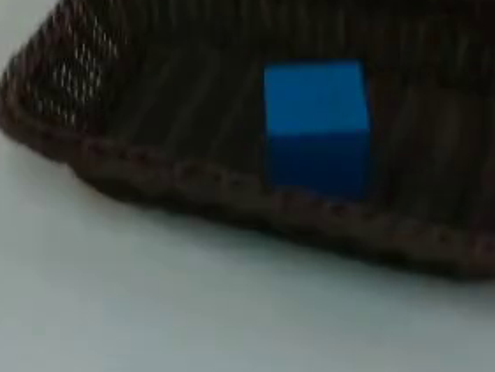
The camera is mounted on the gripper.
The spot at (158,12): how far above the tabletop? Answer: 1.1 inches
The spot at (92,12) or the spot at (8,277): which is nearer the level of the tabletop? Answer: the spot at (8,277)
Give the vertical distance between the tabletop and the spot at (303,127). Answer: 2.4 inches
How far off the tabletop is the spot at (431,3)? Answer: 2.2 inches
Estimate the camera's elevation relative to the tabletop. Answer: 16.1 inches
